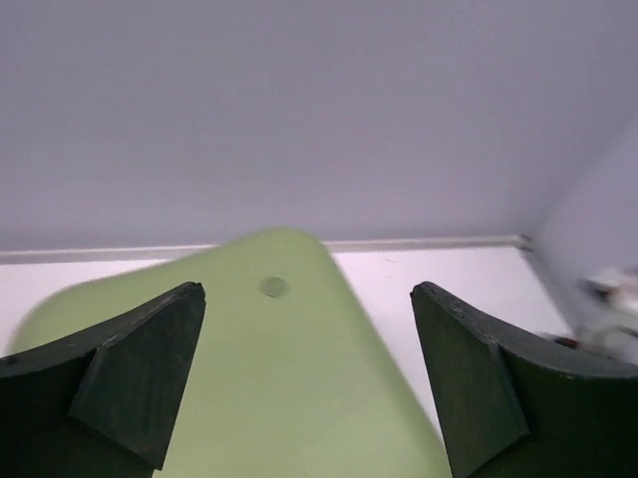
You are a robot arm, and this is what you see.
Operator: In which direction and by how much should the end effector translate sideways to align with the green shell seen at (300,378) in centimeters?
Robot: Left: 1.5 centimetres.
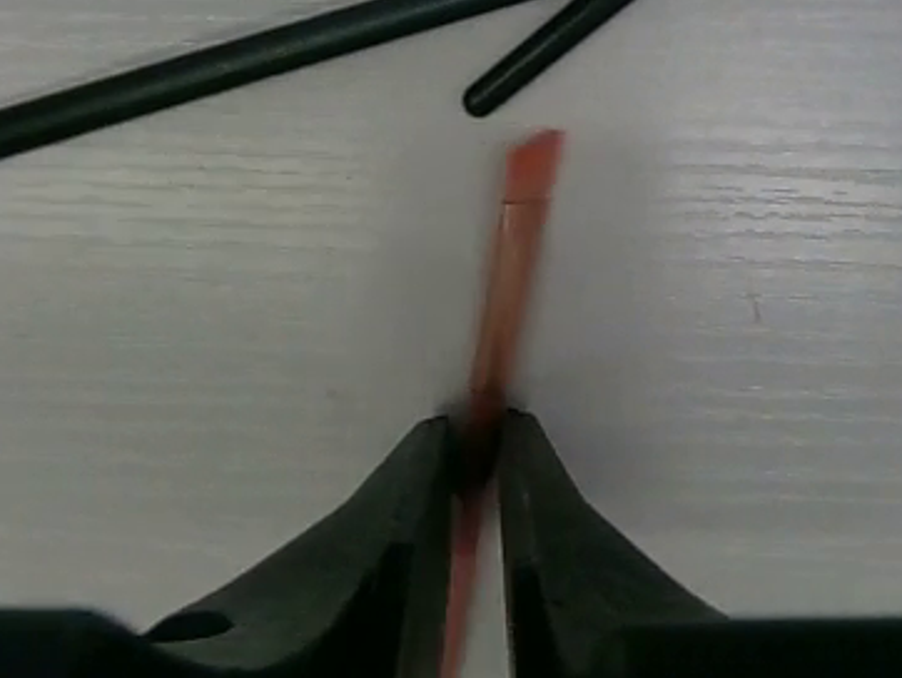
Operator: In which direction and by how much should the end effector translate sideways to align with the thin red stick seen at (507,267) in centimeters?
Robot: Right: 0.5 centimetres.
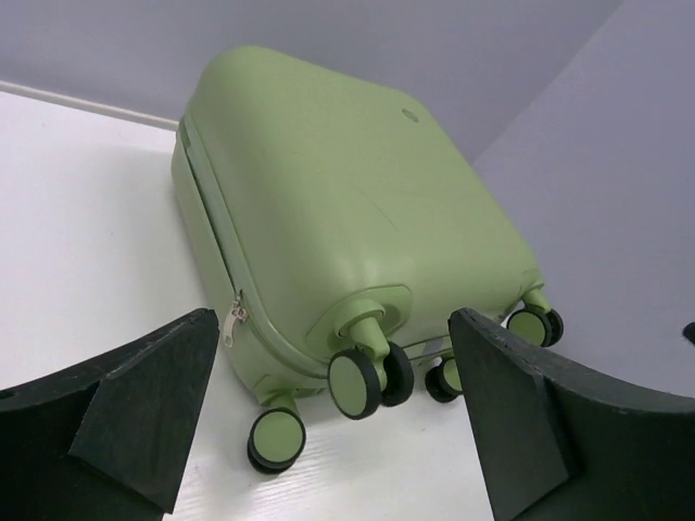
Operator: In which direction and by how much should the end effector translate sideways to align with the luggage seen at (327,185) in centimeters?
Robot: Left: 1.4 centimetres.
